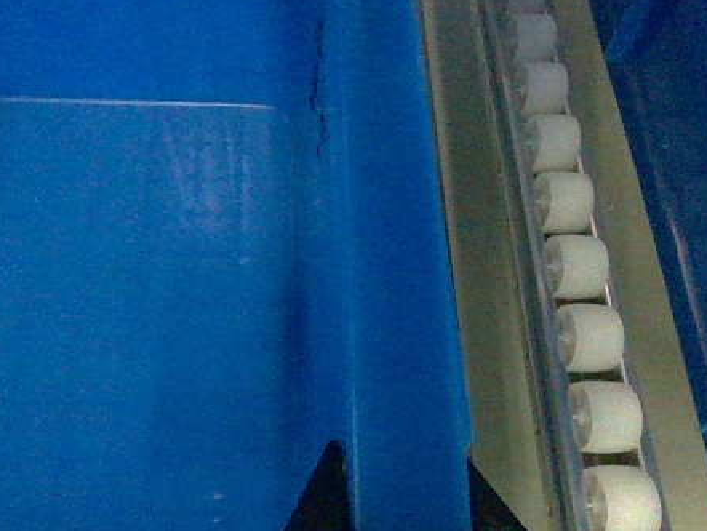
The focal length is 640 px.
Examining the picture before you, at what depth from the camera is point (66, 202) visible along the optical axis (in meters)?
0.275

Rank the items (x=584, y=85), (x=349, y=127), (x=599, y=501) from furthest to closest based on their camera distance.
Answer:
(x=584, y=85)
(x=599, y=501)
(x=349, y=127)

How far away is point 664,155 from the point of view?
0.325 m

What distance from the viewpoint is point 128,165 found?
28.5 cm

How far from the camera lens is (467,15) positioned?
0.390 m

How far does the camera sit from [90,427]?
9.18 inches

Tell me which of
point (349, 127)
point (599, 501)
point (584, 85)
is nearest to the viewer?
point (349, 127)

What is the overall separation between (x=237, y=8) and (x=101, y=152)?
0.088 metres

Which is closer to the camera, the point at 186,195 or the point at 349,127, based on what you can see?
the point at 349,127

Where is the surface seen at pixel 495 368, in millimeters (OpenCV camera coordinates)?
(62, 46, 282)

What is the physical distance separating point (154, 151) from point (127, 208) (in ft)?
0.101

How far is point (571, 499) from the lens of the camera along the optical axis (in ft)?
0.829

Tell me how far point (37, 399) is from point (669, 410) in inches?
10.06

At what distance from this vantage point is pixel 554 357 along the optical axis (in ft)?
0.923

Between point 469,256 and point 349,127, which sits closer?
point 349,127

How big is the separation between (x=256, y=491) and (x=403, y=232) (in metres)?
0.160

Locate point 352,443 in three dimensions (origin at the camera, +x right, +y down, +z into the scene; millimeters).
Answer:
(0, 23, 81)

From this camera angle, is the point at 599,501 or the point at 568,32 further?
the point at 568,32

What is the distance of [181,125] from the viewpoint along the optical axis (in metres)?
0.295

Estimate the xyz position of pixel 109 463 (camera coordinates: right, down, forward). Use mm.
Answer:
(-89, 72, 227)

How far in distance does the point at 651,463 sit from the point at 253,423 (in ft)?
0.529

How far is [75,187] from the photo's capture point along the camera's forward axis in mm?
279

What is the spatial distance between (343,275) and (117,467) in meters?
0.174
